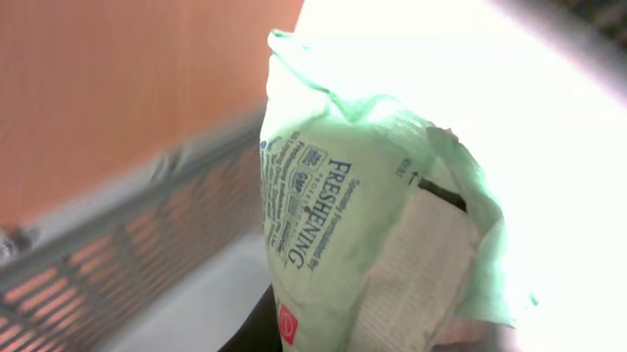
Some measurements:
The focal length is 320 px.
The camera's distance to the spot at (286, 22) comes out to 52.5 cm.
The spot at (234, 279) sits 46.3 cm from the camera.
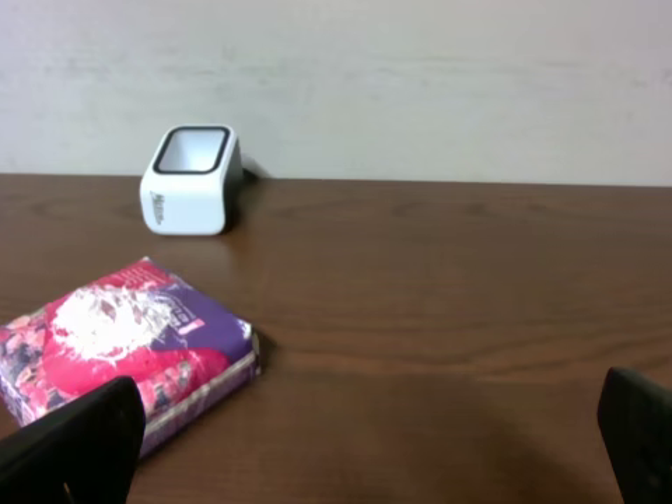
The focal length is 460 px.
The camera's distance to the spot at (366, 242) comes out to 47.2 cm.
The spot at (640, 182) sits 56.4 cm from the camera.
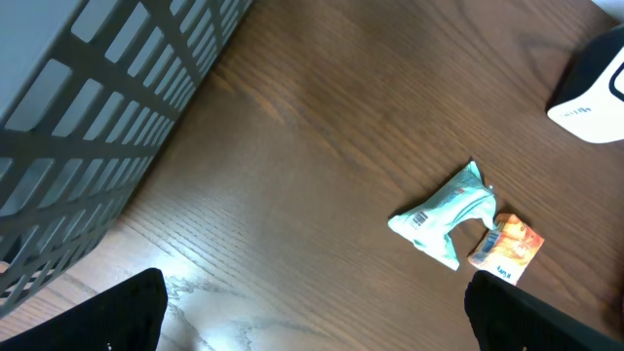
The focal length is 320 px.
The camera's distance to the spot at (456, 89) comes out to 38.2 cm.
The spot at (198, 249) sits 33.6 cm from the camera.
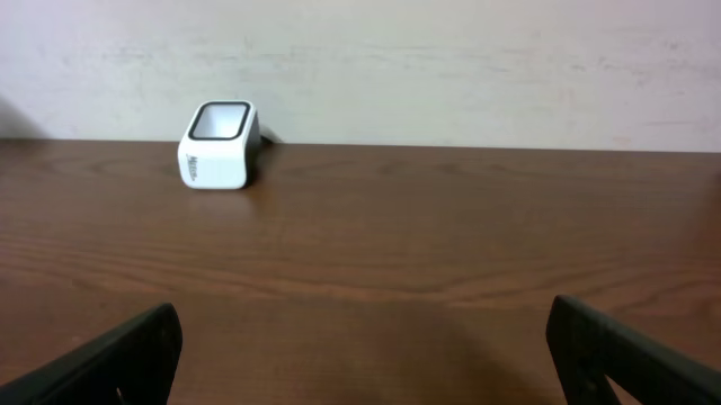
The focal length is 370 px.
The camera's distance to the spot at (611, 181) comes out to 49.8 cm.
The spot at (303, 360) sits 27.1 cm from the camera.
